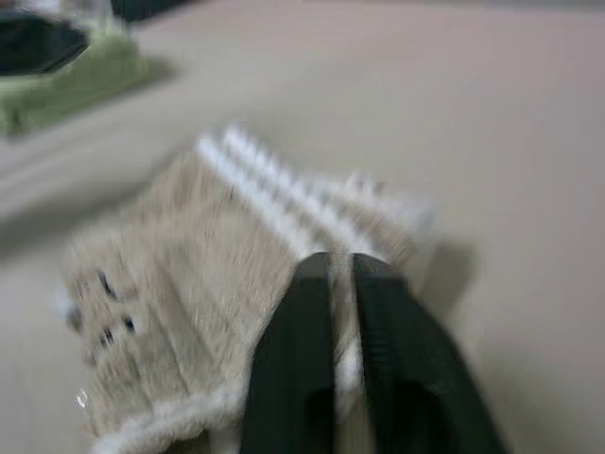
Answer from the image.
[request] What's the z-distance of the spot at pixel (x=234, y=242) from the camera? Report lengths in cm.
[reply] Roughly 14.8cm.
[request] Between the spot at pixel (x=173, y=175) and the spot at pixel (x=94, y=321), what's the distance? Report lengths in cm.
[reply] Roughly 9.2cm.
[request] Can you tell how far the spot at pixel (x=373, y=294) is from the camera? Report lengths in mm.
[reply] Roughly 75mm.
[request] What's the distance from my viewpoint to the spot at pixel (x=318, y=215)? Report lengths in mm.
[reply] Roughly 141mm.
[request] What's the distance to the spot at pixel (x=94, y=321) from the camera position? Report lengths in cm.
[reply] Roughly 12.8cm.
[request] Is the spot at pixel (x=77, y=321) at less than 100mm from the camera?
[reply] Nope.
